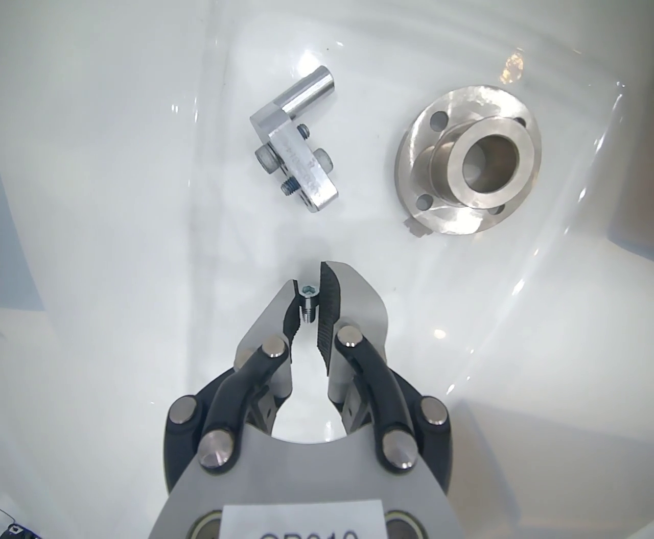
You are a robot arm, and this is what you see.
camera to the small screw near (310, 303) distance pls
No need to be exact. 12 centimeters
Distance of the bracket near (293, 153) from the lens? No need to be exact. 11 centimeters
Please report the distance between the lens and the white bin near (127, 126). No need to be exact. 12 centimeters
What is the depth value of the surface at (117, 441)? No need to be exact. 22 centimeters
